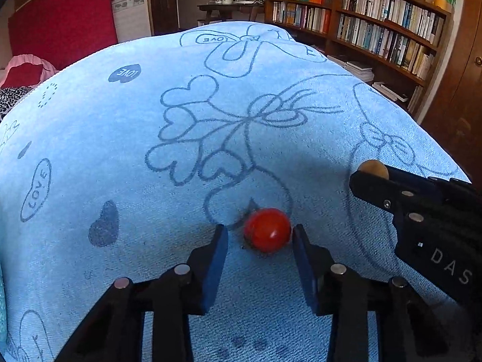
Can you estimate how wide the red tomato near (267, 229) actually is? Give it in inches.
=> 1.0 in
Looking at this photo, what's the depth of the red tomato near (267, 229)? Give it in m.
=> 0.111 m
